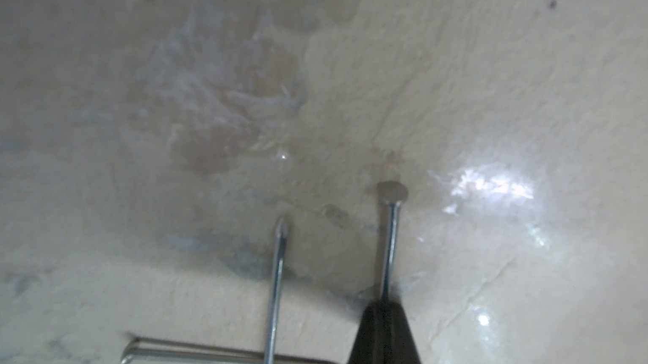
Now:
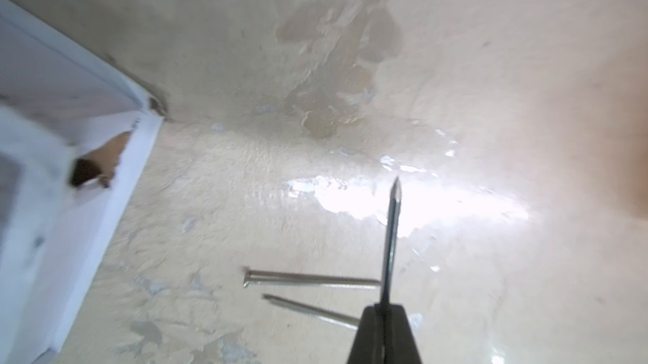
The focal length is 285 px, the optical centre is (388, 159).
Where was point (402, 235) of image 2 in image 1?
hidden
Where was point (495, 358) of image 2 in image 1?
out of view
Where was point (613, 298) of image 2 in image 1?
out of view
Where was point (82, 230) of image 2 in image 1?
out of view
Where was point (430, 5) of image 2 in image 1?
out of view
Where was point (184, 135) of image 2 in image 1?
out of view
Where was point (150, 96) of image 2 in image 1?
out of view
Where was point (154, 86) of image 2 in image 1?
out of view
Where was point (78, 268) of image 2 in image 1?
out of view
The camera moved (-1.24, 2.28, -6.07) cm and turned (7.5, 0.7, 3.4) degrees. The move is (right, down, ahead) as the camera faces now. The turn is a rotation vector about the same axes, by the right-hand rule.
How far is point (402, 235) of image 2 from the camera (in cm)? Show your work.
In image 1: hidden, so can't triangulate
Estimated depth ≈ 14.6 cm
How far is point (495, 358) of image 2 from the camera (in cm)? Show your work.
In image 1: out of view, so can't triangulate
Estimated depth ≈ 18.6 cm
